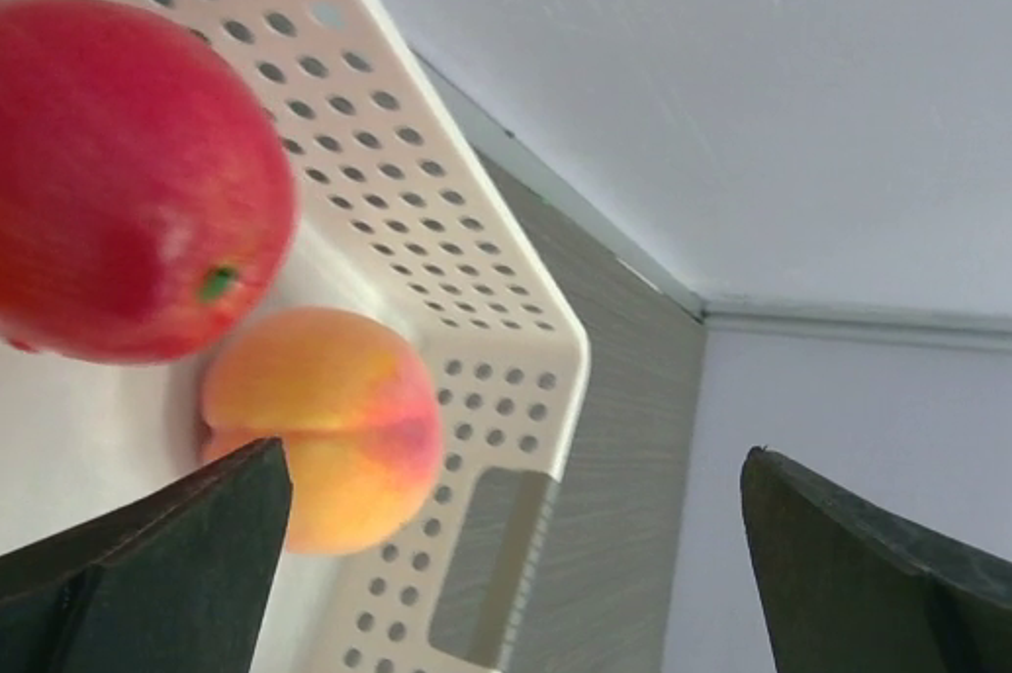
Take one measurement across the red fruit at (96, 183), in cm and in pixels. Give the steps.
True size ≈ 6.8 cm
Endpoints: (96, 0), (96, 358)
Size in the image = 358 - 0 = 358 px
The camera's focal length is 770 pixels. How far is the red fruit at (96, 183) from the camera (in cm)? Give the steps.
Depth = focal length · true size / size in the image = 770 · 6.8 / 358 = 14.6 cm
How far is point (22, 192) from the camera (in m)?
0.132
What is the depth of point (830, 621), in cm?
10.6
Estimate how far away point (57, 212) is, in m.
0.134
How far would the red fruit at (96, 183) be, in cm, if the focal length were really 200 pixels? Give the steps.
Depth = focal length · true size / size in the image = 200 · 6.8 / 358 = 3.8 cm
